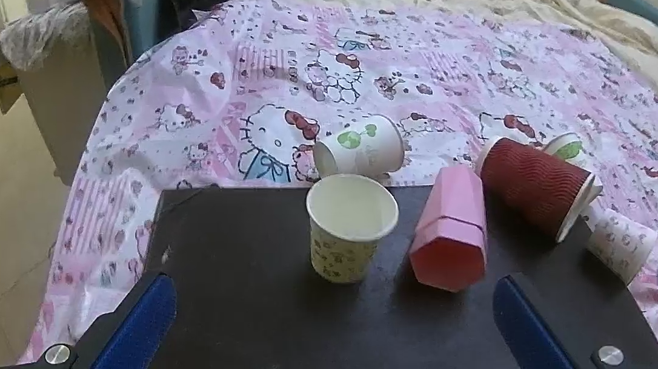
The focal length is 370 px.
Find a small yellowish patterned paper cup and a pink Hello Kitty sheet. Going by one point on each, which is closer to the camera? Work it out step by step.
Small yellowish patterned paper cup: pixel (348, 227), depth ≈ 27.4 cm
Pink Hello Kitty sheet: pixel (391, 81), depth ≈ 59.0 cm
Compare the depths: 27.4 < 59.0
Closer: small yellowish patterned paper cup
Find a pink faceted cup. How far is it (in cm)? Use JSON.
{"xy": [448, 236], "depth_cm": 28.0}
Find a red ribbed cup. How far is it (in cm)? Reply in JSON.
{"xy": [537, 185], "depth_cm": 35.0}
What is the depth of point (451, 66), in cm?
63.8
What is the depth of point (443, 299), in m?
0.304
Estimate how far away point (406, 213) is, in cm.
38.4
